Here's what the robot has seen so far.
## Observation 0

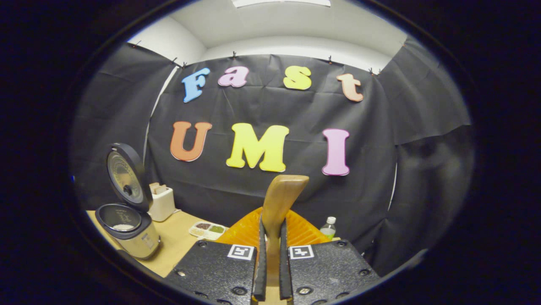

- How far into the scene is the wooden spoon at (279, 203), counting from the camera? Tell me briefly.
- The camera is 9.2 centimetres from the wooden spoon at (279, 203).
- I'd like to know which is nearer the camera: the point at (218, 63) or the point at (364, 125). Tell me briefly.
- The point at (364, 125) is nearer the lens.
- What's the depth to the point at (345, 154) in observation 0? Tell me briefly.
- I'd estimate 66.8 centimetres.
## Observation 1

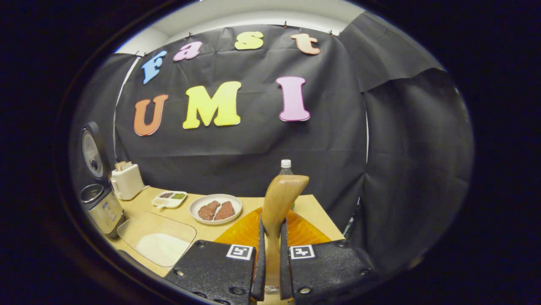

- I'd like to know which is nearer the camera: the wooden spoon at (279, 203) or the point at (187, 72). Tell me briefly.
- The wooden spoon at (279, 203) is closer.
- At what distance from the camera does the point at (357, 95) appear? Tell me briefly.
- It's 60.6 centimetres away.
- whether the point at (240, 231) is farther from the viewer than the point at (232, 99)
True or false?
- false
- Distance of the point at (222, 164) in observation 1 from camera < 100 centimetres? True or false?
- true
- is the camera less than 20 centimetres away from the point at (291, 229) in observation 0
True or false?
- true
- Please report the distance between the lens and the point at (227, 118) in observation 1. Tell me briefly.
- Somewhere near 67.2 centimetres.
